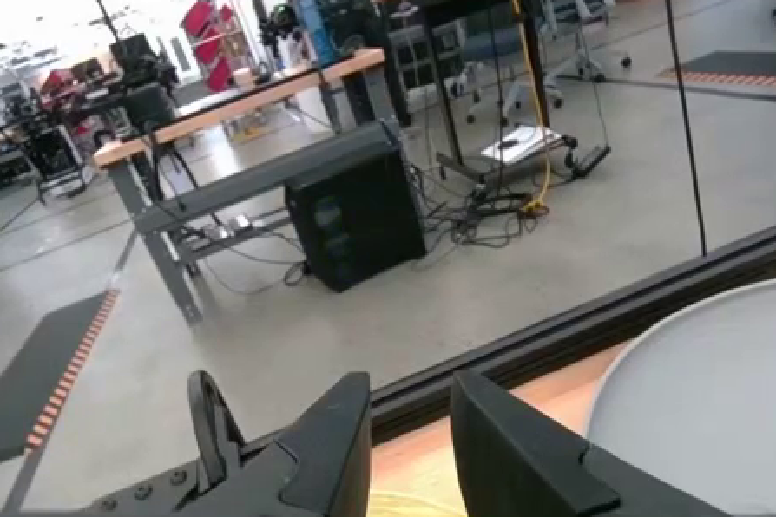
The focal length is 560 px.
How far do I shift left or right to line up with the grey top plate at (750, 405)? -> right by 16.6 centimetres
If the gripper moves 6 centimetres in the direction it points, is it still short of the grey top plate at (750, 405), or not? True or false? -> true
